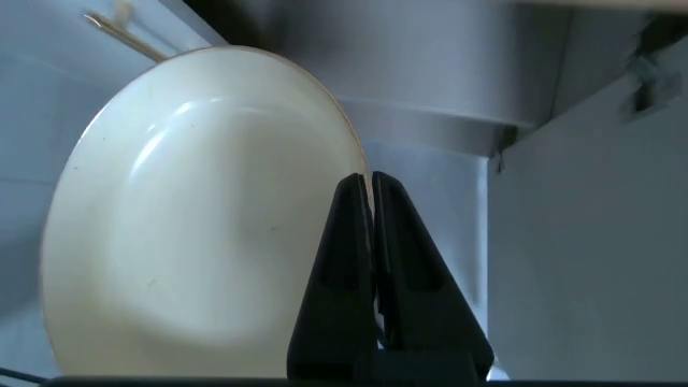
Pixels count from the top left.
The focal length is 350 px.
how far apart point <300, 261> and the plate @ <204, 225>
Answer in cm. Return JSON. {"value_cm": 5.1}
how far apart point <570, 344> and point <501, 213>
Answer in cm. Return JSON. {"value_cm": 29.2}
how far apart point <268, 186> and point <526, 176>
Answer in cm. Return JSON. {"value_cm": 44.1}
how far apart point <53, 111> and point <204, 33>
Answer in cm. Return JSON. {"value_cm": 48.9}
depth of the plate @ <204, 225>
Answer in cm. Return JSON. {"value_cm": 16.9}
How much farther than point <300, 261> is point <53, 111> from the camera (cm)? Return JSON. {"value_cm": 47.9}
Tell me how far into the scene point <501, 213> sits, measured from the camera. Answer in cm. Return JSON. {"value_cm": 62.2}
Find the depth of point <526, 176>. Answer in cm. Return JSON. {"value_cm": 49.4}
